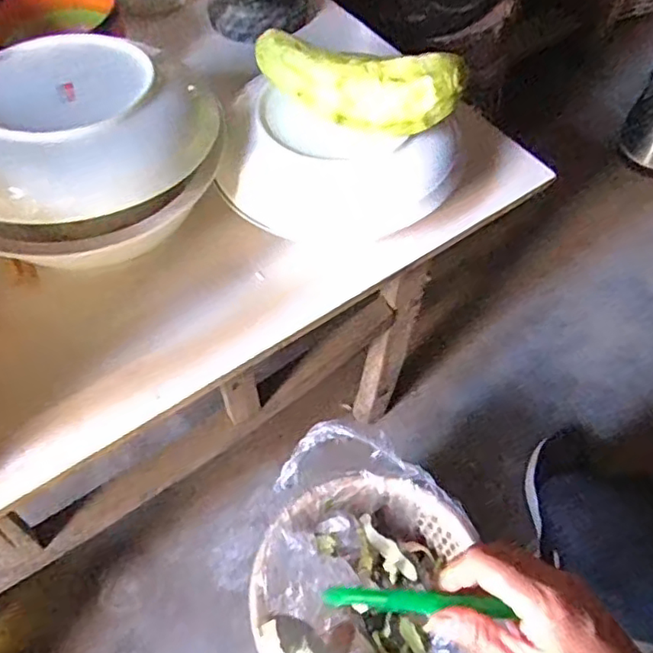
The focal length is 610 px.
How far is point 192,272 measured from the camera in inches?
18.08

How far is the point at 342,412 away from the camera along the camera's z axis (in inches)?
37.91

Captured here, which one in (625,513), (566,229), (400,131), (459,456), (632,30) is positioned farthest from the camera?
(632,30)

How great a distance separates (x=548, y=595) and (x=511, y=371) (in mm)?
669

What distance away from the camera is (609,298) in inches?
42.59

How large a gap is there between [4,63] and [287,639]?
41.6 centimetres

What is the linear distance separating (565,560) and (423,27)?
68.4 centimetres

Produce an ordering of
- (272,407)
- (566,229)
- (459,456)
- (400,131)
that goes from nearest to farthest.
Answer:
(400,131) < (272,407) < (459,456) < (566,229)

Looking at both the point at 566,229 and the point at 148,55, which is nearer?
the point at 148,55

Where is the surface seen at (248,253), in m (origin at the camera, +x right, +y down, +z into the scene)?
(-0.059, -0.055, 0.460)

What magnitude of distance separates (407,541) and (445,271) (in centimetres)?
44.2

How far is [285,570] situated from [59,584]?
1.277 feet

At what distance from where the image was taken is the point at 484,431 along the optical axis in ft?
3.13

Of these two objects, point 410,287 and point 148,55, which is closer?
point 148,55

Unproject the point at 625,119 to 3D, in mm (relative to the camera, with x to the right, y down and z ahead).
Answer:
(609, -421, 1239)

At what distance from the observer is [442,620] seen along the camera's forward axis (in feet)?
1.21

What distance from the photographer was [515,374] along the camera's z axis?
0.99 m

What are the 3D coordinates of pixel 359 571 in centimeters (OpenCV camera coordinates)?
(3.7, 27.7, 68.8)

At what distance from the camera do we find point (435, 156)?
1.427 feet

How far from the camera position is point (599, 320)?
3.453 ft

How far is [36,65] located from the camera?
0.41 metres

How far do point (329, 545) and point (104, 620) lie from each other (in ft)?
1.18

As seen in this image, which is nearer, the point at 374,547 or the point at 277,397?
the point at 277,397
